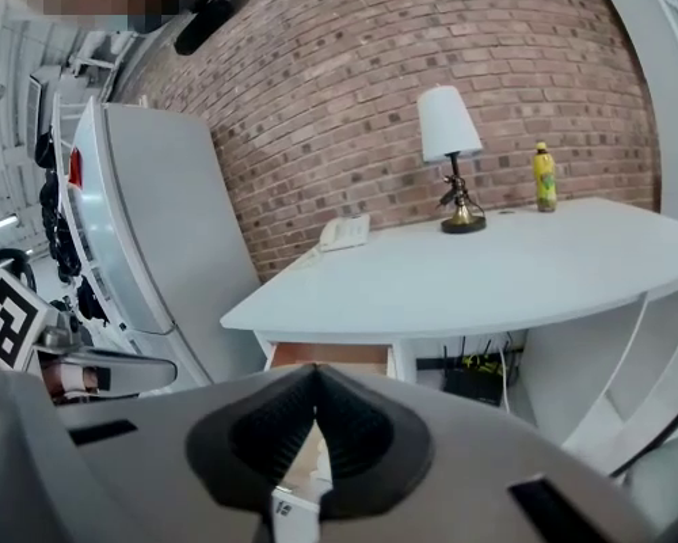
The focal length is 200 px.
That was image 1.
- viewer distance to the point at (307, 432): 9.7 centimeters
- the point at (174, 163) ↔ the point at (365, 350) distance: 92.0 centimeters
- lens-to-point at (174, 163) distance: 58.5 centimeters
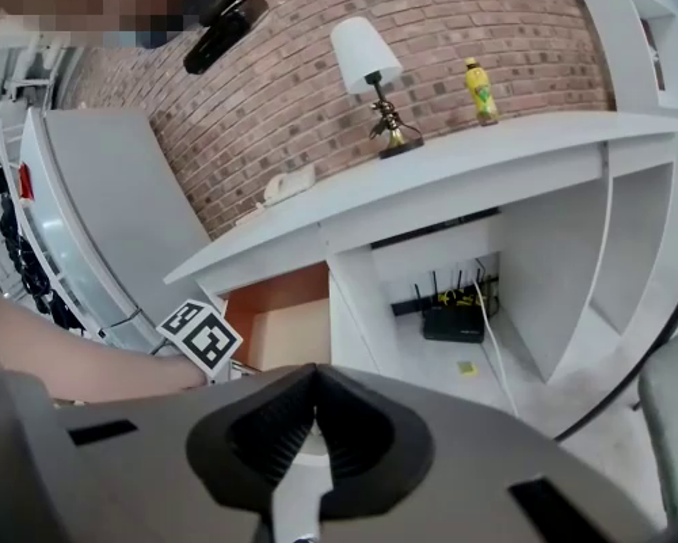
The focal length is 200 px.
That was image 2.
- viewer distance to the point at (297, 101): 61.4 centimeters
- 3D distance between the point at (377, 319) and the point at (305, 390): 49.9 centimeters
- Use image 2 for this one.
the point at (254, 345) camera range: 47.9 centimeters
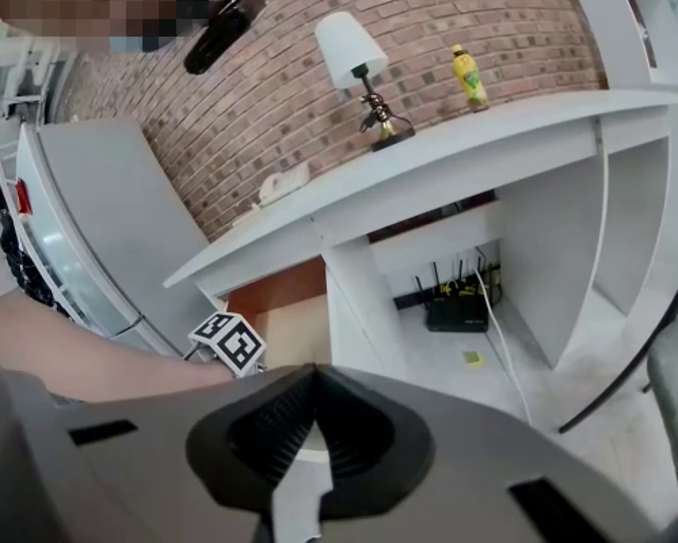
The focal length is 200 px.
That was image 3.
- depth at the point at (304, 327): 44.7 centimeters
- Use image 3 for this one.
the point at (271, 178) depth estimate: 67.5 centimeters
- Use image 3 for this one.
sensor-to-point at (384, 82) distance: 55.8 centimeters
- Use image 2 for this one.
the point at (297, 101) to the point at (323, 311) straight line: 75.1 centimeters
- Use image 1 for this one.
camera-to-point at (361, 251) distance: 61.0 centimeters
